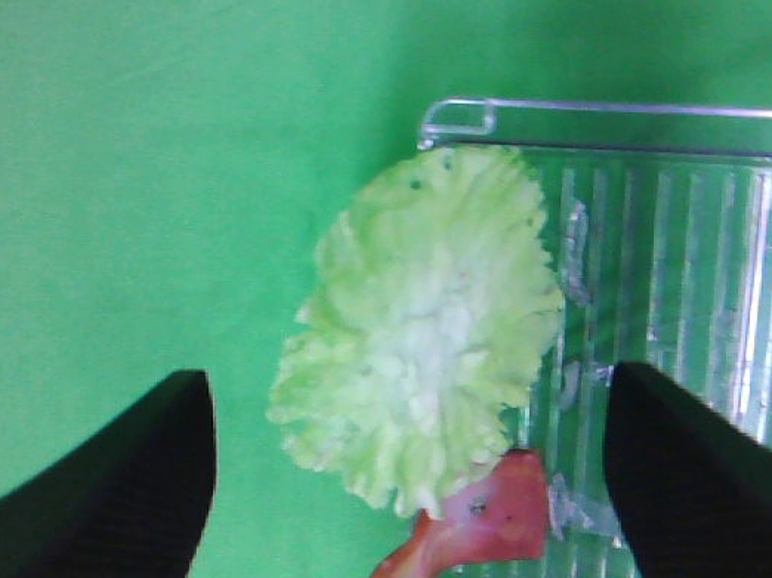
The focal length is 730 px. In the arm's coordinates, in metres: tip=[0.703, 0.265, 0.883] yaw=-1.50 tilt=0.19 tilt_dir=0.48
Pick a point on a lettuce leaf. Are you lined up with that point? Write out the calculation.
Lettuce leaf: pixel (431, 317)
Spot straight below the gripper: (424, 276)
Error right in the picture ≈ 0.002 m
Error up in the picture ≈ -0.014 m
Picture right, in the arm's axes = (cos(yaw), sin(yaw)) = (cos(-1.50), sin(-1.50)) = (0.071, -0.997)
Picture up, in the arm's axes = (-sin(yaw), cos(yaw)) = (0.997, 0.071)
Move = error right × picture right + error up × picture up = 0.002 × (0.071, -0.997) + (-0.014) × (0.997, 0.071) = (-0.014, -0.003) m
New position = tip + move = (0.703, 0.265) + (-0.014, -0.003) = (0.689, 0.262) m
Distance to move = √((-0.014)² + (-0.003)²) = 0.014 m
Lined up (within 0.02 m)? 0.014 < 0.02, so yes
